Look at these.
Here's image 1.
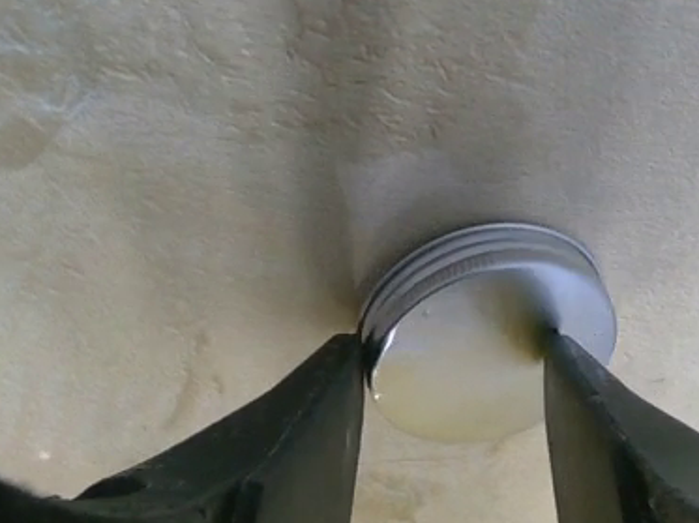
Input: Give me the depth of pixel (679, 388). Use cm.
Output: 17.9 cm
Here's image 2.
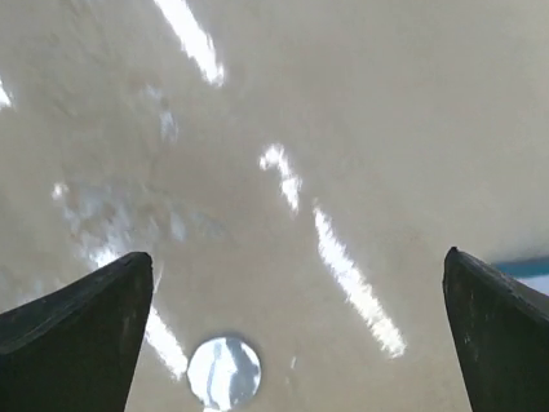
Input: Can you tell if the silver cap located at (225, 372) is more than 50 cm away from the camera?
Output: No
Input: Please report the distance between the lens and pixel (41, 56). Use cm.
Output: 35.7 cm
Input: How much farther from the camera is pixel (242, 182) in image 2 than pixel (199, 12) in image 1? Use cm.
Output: 25.1 cm
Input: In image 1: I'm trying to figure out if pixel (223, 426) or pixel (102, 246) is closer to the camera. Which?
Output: Pixel (223, 426)
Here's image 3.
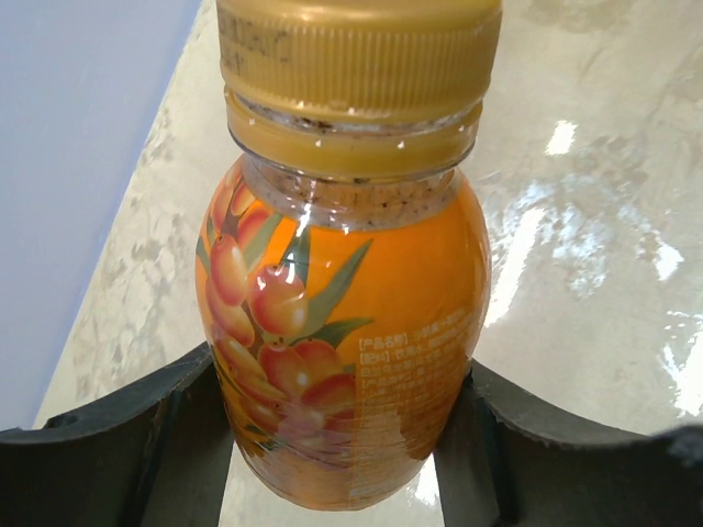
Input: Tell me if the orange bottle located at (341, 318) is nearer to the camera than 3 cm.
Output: No
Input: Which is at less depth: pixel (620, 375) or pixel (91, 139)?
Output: Pixel (620, 375)
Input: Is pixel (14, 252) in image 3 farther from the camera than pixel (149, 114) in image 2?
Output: Yes
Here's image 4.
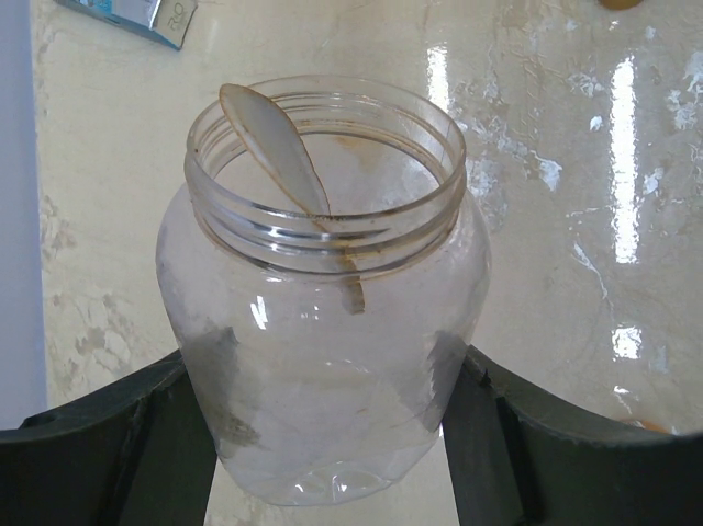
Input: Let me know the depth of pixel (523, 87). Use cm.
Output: 33.3 cm
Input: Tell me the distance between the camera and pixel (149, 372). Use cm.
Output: 10.1 cm
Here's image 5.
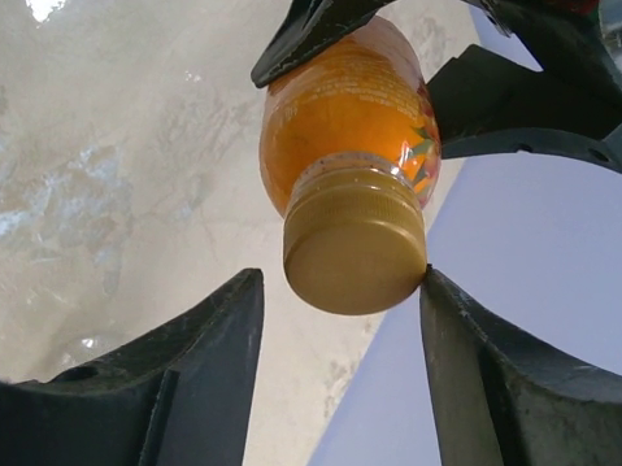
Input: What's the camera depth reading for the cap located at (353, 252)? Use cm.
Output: 13.2 cm
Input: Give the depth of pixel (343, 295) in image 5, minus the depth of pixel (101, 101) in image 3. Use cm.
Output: -33.9 cm
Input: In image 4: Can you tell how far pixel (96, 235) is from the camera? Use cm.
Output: 47.7 cm
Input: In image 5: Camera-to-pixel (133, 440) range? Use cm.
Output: 5.8 cm
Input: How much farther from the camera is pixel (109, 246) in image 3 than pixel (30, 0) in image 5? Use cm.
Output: 19.9 cm
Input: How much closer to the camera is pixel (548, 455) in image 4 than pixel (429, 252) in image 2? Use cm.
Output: 31.1 cm
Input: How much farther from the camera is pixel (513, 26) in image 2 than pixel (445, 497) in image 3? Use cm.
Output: 25.6 cm
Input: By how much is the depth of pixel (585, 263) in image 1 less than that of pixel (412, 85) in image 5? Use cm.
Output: 2.3 cm
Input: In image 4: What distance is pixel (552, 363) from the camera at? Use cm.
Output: 33.1 cm
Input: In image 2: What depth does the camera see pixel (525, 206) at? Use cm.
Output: 37.2 cm
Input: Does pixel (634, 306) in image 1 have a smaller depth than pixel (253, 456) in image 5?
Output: Yes
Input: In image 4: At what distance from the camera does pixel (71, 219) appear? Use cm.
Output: 48.9 cm
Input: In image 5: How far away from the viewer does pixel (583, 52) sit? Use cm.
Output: 14.1 cm
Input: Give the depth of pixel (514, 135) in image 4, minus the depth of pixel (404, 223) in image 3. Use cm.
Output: 26.9 cm
